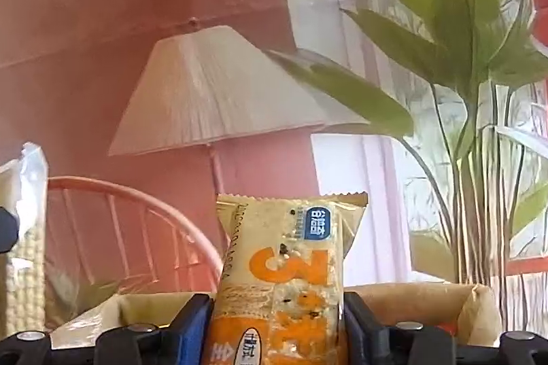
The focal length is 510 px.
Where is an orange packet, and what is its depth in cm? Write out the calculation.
Position in the image: (277, 318)
Edges: (213, 310), (341, 324)
Span in the image = sqrt((341 - 213)^2 + (324 - 310)^2) = 129 px
Physical span ≈ 3.1 cm
Distance from the camera = focal length * physical span / span in the image = 510 * 3.1 / 129 = 12.3 cm
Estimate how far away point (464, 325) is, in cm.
27.8
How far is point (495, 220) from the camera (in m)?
0.535
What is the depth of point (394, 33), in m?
0.511
